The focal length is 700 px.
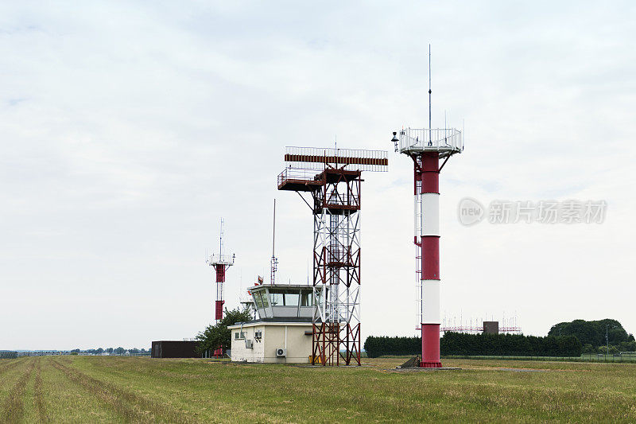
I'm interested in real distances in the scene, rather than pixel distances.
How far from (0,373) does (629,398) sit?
52.7 m

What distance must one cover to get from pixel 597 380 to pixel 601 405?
16.2m

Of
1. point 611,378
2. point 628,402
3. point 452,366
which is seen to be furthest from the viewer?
point 452,366

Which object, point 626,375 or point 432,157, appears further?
point 432,157

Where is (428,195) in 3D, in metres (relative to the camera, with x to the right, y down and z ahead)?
(9.26, -1.40, 58.50)

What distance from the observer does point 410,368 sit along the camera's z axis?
186 feet

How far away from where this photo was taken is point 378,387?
35344 millimetres

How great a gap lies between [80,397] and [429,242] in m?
32.6

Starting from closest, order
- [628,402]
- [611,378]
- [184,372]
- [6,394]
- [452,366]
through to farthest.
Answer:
[628,402], [6,394], [611,378], [184,372], [452,366]

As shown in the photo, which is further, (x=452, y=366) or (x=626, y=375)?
(x=452, y=366)

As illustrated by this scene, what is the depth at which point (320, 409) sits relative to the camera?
88.0 ft

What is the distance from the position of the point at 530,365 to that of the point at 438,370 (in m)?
19.5

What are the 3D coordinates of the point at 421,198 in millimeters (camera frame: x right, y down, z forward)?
(8768, -1142, 58781)

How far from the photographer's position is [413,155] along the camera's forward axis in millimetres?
59719

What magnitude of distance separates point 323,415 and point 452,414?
456 centimetres

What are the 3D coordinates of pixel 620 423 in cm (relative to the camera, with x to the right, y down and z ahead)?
(958, 670, 2203)

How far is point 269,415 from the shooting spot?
82.0 ft

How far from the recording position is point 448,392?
31.4 meters

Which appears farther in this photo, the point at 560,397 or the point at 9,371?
the point at 9,371

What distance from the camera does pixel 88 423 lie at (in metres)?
22.7

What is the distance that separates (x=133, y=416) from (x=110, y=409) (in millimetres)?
3559

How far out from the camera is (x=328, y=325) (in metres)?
68.4

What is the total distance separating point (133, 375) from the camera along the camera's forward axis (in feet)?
173
